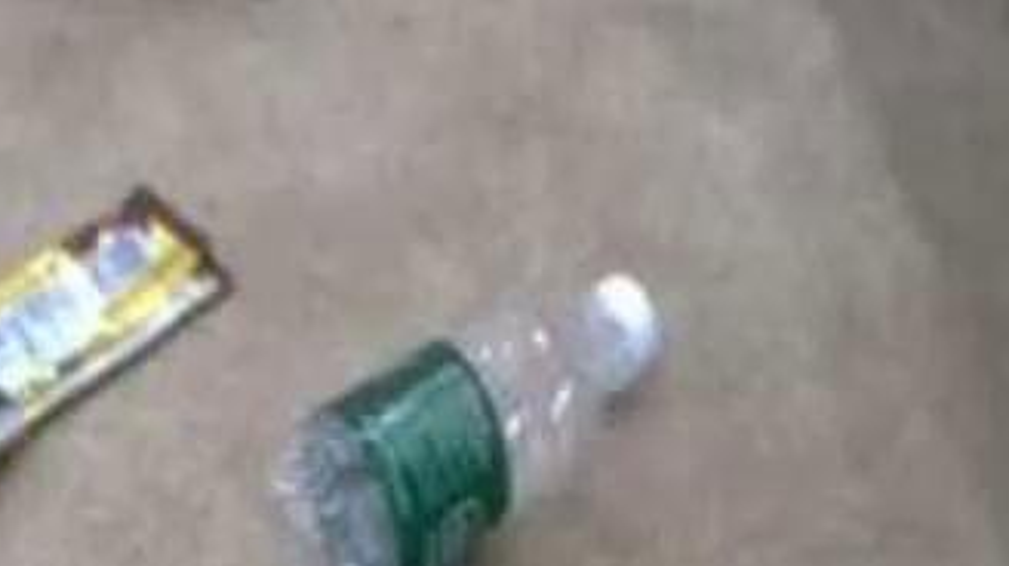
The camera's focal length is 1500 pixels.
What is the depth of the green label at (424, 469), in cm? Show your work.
Physical size ≈ 5.0 cm
Edges: (378, 486), (503, 442)
Size in the image = √((503 - 378)² + (486 - 442)²) = 133 px
Distance = focal length × physical size / size in the image = 1500 × 5.0 / 133 = 56.4 cm
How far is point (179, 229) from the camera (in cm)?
75.2
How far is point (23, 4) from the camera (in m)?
1.002
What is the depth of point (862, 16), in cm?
82.0
